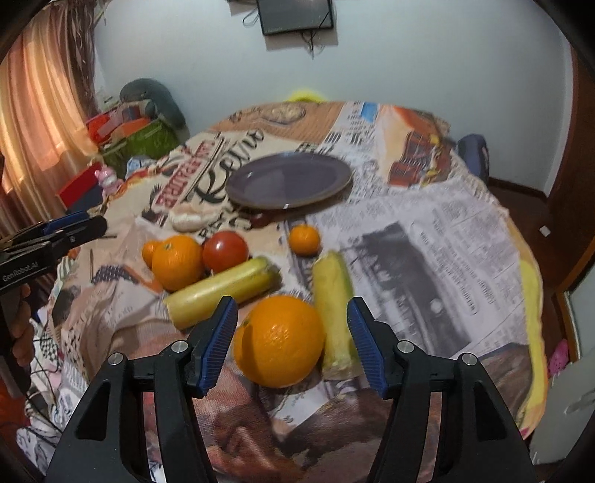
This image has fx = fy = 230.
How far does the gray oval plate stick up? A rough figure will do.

Around 0.02 m

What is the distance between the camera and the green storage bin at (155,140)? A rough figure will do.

Around 1.25 m

